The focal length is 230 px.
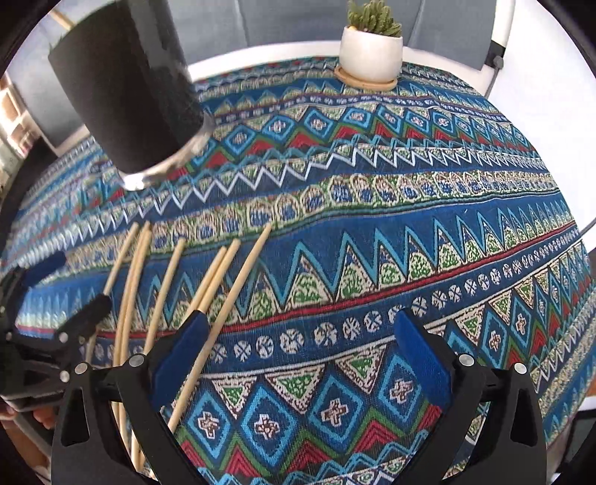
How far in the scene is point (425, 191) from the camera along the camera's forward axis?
5.81 inches

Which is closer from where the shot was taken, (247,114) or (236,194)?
(236,194)

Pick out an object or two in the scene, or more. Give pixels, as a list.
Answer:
- potted cactus (373,49)

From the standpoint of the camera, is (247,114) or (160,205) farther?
(247,114)

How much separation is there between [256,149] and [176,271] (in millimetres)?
112

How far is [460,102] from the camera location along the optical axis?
218 mm

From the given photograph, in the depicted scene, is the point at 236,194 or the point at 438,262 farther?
the point at 236,194

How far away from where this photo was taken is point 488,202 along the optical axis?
0.142 metres

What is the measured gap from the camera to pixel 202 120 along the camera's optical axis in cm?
18.2

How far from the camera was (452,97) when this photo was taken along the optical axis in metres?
0.221

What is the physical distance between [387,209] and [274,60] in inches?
12.42

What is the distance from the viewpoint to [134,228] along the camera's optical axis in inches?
5.80

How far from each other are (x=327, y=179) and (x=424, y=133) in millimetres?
125

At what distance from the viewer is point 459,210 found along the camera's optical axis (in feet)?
0.458

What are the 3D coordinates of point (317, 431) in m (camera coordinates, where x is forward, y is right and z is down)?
(0.090, 0.010, 0.094)

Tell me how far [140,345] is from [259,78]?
0.320 m

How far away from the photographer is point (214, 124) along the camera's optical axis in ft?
0.646

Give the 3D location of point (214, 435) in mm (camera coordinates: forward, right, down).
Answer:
(89, -46, 103)
